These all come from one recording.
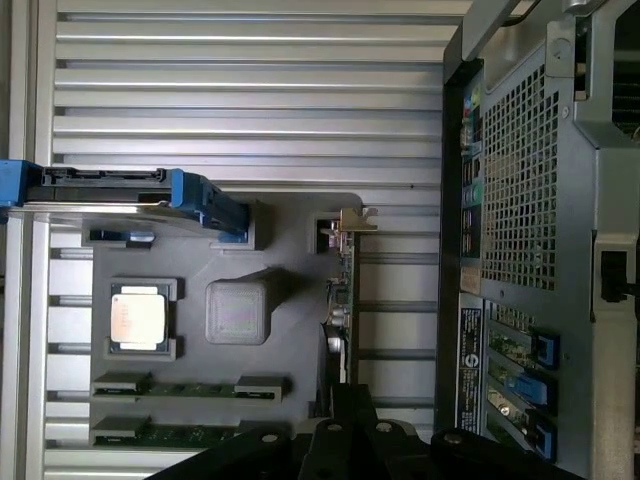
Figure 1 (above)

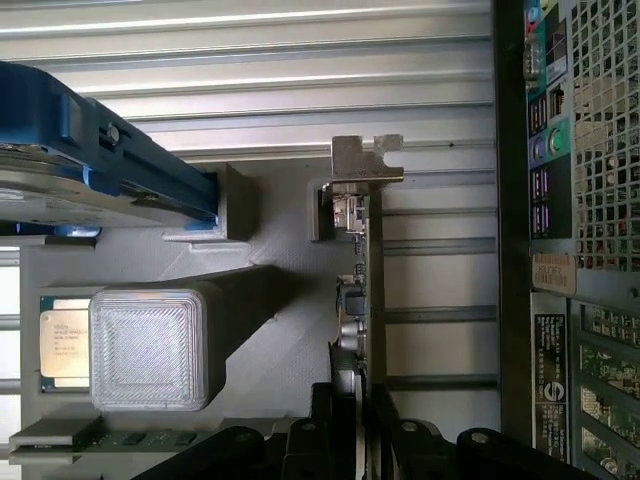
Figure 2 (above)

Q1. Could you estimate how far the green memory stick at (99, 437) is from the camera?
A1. The estimated depth of the green memory stick at (99, 437) from the camera is 221 millimetres.

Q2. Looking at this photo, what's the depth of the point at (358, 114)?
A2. In camera coordinates, the point at (358, 114) has a depth of 234 millimetres.

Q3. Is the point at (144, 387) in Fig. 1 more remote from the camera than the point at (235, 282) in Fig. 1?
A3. yes

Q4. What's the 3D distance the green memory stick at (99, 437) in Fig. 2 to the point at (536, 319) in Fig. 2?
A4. The estimated distance from the point at (536, 319) in Fig. 2 to the green memory stick at (99, 437) in Fig. 2 is 251 millimetres.

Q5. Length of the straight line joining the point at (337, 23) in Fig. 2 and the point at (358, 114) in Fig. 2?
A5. The distance from the point at (337, 23) in Fig. 2 to the point at (358, 114) in Fig. 2 is 57 millimetres.

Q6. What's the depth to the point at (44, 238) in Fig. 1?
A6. Seen from the camera, the point at (44, 238) in Fig. 1 lies at a depth of 328 millimetres.

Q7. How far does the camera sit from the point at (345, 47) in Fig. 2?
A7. The range from the camera to the point at (345, 47) in Fig. 2 is 234 millimetres.

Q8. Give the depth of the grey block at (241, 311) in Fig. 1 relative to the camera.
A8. The camera sees the grey block at (241, 311) in Fig. 1 at a depth of 179 millimetres.

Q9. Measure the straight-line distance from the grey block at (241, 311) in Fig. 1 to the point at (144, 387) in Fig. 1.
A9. From the grey block at (241, 311) in Fig. 1 to the point at (144, 387) in Fig. 1 it is 180 millimetres.

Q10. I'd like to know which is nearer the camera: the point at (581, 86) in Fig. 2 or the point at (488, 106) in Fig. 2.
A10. For the point at (581, 86) in Fig. 2 versus the point at (488, 106) in Fig. 2, closer to the camera is the point at (581, 86) in Fig. 2.

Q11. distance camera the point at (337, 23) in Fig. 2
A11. The depth at the point at (337, 23) in Fig. 2 is 235 millimetres.

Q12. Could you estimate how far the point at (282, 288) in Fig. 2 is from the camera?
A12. The distance between the lens and the point at (282, 288) in Fig. 2 is 228 millimetres.

